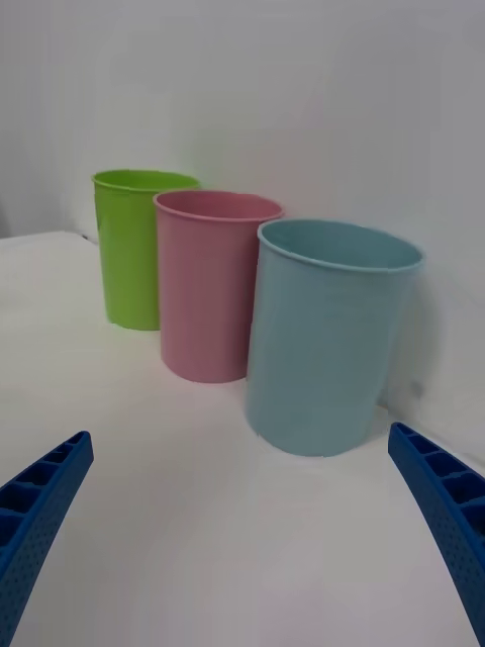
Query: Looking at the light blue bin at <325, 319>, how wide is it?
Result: ~14.1 centimetres
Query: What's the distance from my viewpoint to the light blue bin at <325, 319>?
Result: ~35.2 centimetres
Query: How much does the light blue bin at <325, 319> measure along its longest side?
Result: ~26.5 centimetres
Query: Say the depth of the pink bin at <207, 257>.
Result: ~44.5 centimetres
